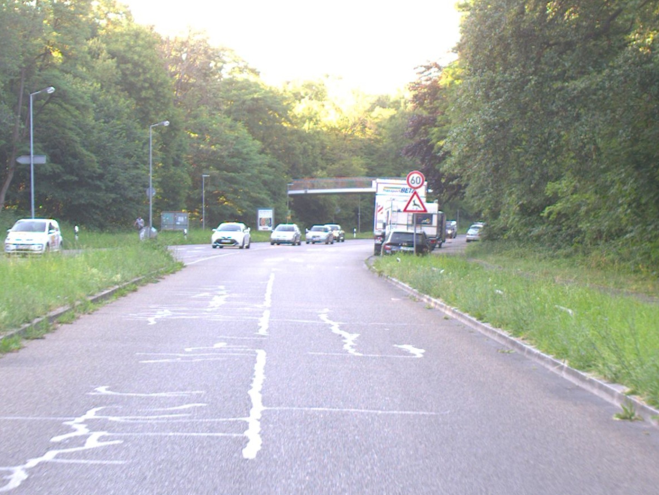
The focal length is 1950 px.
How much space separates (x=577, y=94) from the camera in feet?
135

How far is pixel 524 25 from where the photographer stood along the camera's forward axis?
136ft

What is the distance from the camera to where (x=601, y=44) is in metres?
41.3

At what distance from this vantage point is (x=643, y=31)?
141 ft

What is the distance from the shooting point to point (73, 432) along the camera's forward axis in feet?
44.4

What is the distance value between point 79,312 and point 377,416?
44.3 feet

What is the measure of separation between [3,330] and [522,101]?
77.0 feet

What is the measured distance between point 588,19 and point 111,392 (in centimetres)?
2609

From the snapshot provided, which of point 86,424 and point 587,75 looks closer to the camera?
point 86,424

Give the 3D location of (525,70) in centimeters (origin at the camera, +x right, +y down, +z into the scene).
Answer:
(421, -378, 4207)

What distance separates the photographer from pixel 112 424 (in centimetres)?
1409

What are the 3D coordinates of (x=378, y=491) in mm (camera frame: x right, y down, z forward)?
(272, 1351, 10885)

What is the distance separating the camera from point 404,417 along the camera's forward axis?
1510 cm

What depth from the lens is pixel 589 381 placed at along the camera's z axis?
19.0 meters

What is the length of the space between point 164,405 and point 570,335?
7.16m

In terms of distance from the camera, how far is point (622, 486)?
11285mm

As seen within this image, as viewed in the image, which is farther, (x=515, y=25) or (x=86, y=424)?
(x=515, y=25)

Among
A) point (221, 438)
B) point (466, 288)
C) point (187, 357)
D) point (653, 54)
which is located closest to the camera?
point (221, 438)

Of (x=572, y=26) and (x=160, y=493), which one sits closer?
(x=160, y=493)

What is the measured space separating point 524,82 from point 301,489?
31.5m

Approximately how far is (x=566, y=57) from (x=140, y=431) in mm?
29056

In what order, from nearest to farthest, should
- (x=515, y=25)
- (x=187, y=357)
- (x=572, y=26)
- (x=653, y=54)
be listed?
1. (x=187, y=357)
2. (x=653, y=54)
3. (x=515, y=25)
4. (x=572, y=26)

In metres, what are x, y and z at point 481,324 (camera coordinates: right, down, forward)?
(2.26, 1.13, 29.06)
